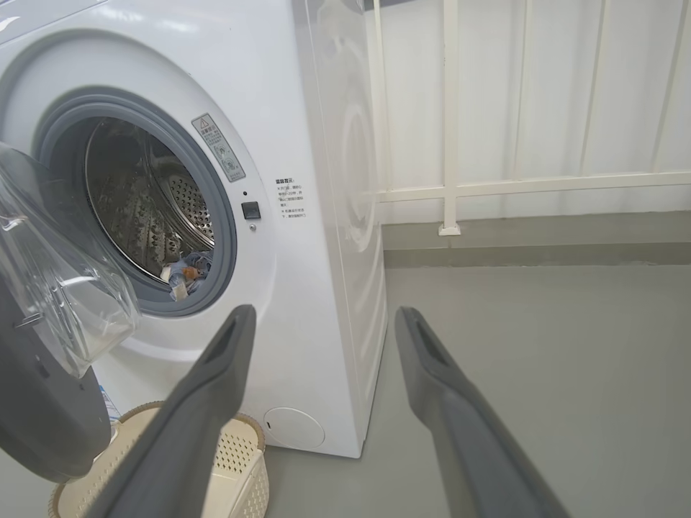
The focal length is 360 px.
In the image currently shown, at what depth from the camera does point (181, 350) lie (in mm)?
580

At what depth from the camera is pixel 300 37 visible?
35.7 cm

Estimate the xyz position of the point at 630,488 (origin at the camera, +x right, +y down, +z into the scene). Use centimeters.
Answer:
(43.1, 34.6, 52.0)

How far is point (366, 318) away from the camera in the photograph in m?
0.668

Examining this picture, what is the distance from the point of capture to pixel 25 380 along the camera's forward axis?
0.226 m

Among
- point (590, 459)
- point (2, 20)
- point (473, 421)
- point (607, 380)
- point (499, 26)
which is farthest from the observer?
point (499, 26)

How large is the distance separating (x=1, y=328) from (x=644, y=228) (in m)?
1.546

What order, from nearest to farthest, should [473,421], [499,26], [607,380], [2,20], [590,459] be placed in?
[473,421] → [2,20] → [590,459] → [607,380] → [499,26]

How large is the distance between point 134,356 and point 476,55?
128.1 centimetres

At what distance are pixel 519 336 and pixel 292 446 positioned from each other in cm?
60.6

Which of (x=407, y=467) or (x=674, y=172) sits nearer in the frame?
(x=407, y=467)

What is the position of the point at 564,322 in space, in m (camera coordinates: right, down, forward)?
(0.546, 0.161, 0.912)

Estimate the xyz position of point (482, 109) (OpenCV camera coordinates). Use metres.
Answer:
(0.448, -0.492, 1.239)

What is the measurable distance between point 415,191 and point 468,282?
391mm

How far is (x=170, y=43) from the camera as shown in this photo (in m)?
0.364

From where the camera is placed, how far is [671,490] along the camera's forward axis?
1.673 feet

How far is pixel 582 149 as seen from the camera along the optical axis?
1208 millimetres

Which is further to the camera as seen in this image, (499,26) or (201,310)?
(499,26)

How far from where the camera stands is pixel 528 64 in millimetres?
1154

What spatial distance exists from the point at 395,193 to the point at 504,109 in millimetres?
432

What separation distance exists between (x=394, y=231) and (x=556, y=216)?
590mm

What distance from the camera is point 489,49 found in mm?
1171

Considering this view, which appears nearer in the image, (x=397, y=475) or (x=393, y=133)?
(x=397, y=475)
